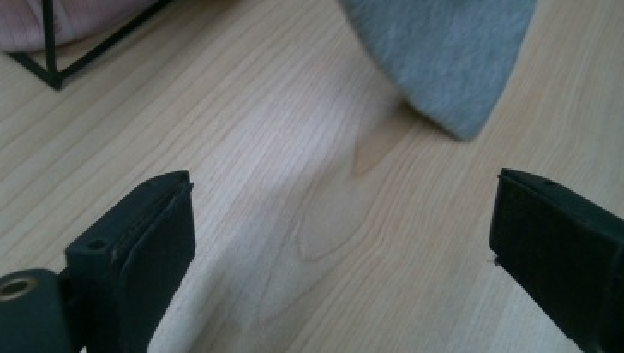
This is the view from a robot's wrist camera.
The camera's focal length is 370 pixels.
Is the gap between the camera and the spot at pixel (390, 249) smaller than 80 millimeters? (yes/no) No
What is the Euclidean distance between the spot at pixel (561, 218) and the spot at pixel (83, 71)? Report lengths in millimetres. ~184 millimeters
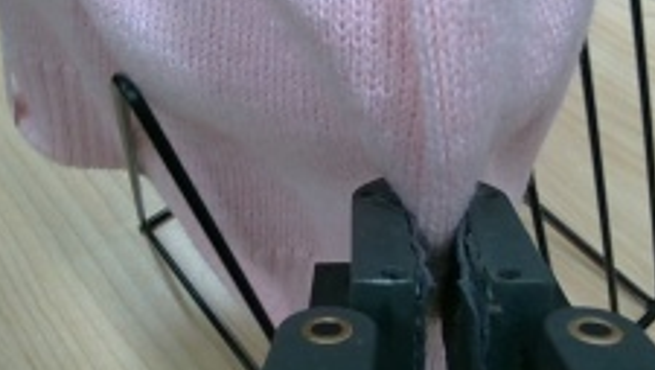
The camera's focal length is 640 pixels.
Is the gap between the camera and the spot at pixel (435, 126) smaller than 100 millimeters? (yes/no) Yes
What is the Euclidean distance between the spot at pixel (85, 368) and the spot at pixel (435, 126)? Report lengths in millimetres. ~242 millimeters
